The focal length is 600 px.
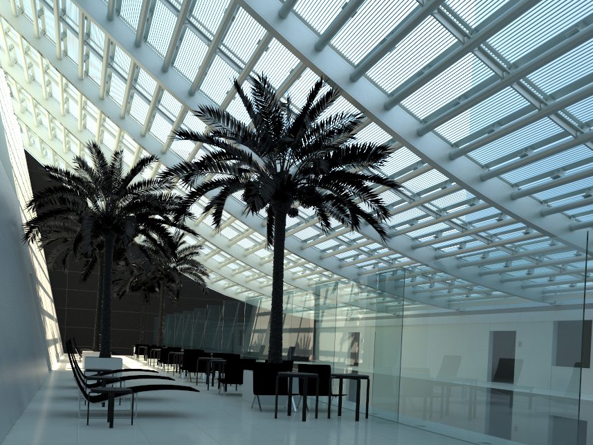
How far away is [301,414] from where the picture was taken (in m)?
10.5

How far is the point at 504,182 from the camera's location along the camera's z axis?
594 inches

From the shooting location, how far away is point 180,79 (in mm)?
18947

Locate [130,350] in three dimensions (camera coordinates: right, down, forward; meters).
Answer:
(-11.38, 8.64, 40.52)

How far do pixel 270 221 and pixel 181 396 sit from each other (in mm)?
4758

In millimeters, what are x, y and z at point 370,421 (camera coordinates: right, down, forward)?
(1260, 3337, 9801)

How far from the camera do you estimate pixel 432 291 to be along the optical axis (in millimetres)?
9414

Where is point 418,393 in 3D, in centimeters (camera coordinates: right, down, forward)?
(197, 270, 933)

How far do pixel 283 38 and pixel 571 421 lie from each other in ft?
32.2

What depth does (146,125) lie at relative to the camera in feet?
76.3

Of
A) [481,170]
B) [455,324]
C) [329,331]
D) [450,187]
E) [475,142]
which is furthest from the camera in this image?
[450,187]

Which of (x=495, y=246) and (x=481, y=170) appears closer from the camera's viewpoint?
(x=481, y=170)

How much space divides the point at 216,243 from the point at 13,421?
23136mm

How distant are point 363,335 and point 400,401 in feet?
6.18

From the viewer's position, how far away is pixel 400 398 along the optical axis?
9.82 metres

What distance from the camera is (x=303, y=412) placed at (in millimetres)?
9491

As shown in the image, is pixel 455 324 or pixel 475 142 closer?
pixel 455 324

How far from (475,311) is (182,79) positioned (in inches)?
521

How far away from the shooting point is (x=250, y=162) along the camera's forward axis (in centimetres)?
1317

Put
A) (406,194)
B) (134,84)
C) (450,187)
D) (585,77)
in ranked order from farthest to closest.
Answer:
(134,84), (406,194), (450,187), (585,77)

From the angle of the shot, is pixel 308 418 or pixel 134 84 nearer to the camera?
pixel 308 418

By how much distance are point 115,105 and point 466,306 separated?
751 inches

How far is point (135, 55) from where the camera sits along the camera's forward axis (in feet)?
61.1
